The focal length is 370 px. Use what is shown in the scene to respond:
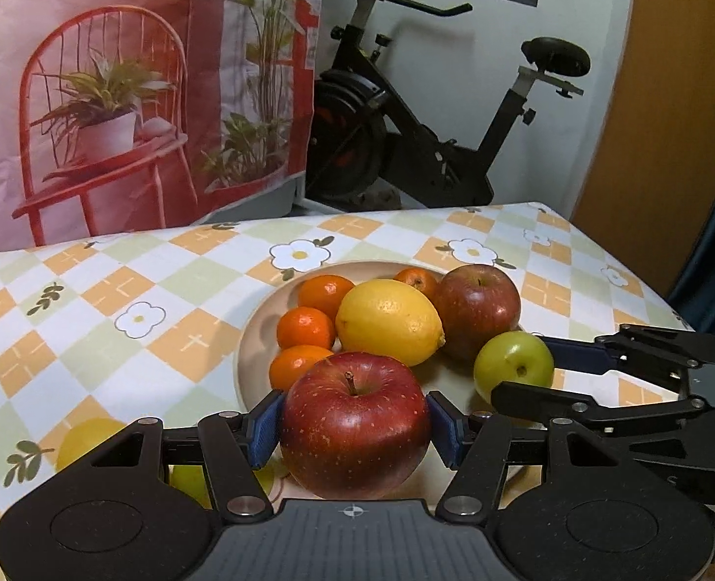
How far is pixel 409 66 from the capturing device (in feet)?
4.09

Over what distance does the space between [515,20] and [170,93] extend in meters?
1.13

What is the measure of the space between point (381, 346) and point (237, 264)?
17.5 cm

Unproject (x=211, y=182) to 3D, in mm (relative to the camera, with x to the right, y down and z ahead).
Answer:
(-395, -299, 921)

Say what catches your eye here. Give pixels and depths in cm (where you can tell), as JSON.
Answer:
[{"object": "dark red apple", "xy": [477, 305], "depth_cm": 21.8}, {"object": "plate", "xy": [258, 322], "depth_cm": 22.9}, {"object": "lemon", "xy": [389, 322], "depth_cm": 20.5}, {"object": "yellow fruit", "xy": [89, 443]}, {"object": "big red apple", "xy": [354, 426], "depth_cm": 11.2}, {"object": "tabletop", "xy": [116, 322], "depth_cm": 24.5}]

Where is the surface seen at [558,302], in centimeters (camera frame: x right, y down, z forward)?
(19.8, 0.9, 32.5)

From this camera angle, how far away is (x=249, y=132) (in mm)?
957

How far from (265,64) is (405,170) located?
0.59 meters

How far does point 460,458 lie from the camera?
0.10 m

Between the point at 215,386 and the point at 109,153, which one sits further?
the point at 109,153

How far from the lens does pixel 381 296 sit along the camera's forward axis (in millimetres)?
211

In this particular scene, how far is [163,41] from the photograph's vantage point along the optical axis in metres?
0.58

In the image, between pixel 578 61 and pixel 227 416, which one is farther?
pixel 578 61

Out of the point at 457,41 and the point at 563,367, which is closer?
the point at 563,367

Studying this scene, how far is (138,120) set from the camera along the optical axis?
2.073 ft

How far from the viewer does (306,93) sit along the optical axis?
1073mm

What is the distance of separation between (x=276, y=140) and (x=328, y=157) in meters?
0.26

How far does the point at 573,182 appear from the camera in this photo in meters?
1.16
